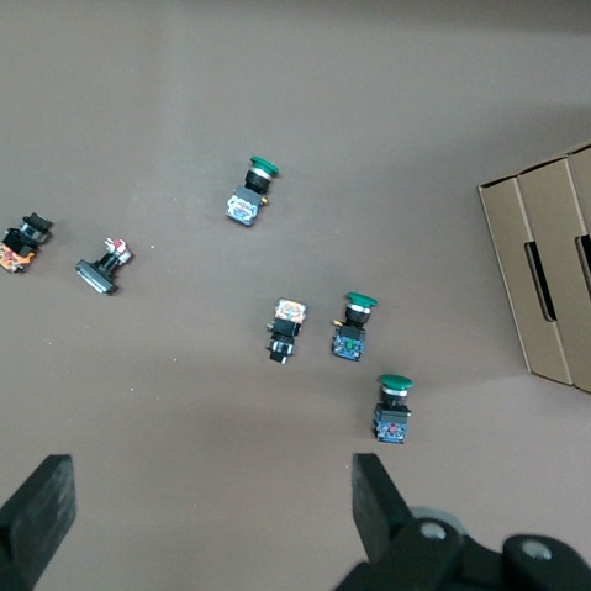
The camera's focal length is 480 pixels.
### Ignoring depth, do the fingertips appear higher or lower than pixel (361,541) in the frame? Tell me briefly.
The fingertips are higher in the frame.

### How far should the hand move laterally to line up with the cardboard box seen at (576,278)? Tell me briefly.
About 32.7 centimetres to the right, I think.

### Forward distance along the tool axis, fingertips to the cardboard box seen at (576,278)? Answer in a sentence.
It's 28.7 centimetres.

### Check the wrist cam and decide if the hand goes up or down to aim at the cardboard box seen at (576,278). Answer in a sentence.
It has to go up to point at the cardboard box seen at (576,278).

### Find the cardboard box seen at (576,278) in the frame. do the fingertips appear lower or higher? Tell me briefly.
In the frame, the fingertips appear lower than the cardboard box seen at (576,278).

